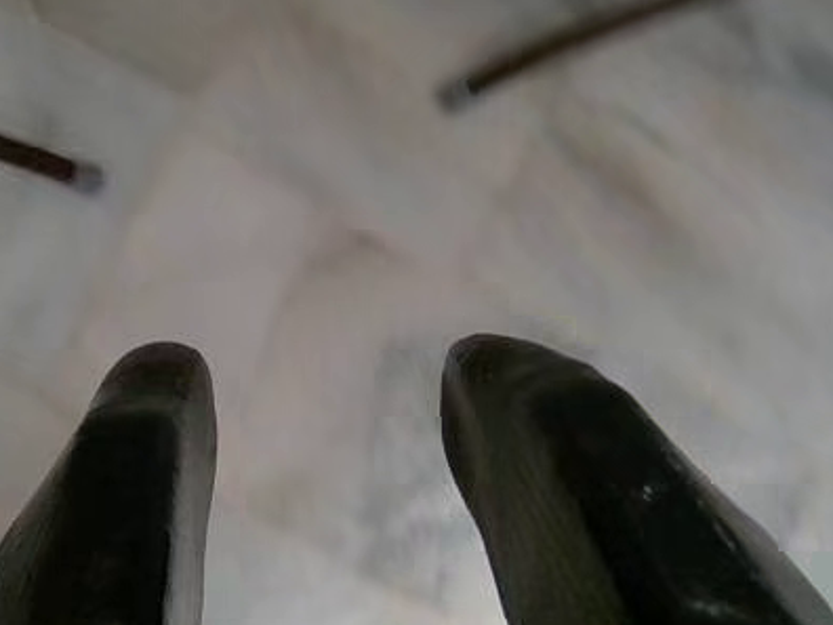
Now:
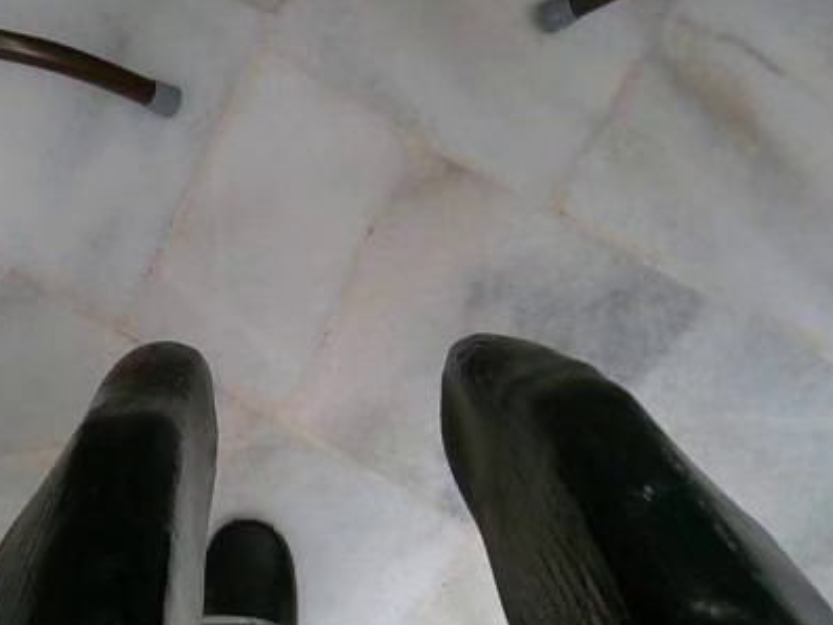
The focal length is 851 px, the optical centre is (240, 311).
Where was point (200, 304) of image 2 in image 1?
hidden
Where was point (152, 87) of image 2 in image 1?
[74, 168]
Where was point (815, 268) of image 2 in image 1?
[708, 328]
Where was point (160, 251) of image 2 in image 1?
[83, 324]
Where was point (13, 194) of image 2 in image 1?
out of view
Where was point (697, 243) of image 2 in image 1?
[597, 307]
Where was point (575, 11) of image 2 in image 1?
[475, 91]
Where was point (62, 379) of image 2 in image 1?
out of view
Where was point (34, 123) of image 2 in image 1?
out of view
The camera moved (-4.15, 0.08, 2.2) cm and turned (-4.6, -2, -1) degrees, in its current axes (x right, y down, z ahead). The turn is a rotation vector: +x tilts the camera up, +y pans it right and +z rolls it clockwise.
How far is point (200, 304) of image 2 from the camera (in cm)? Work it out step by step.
Same point in image 1: hidden, so can't triangulate
Depth by eye: about 68.3 cm
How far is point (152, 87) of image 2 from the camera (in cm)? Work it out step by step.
Same point in image 1: (74, 168)
Lens distortion: small
Corrected for the turn = (74, 168) rotated by (4.6, 2, 1) degrees = (105, 95)
Parallax in x = 105 - 152 = -47 px
Pixels from centre = 105 - 240 = -135 px
Depth = (focal length * move right - pixels from centre * move ahead) / parallax = (851 * (-4.15) - (-135) * 2.2) / (-47) = (-3531.65 - (-297)) / (-47) = -3234.65 / (-47) = 68.8 cm
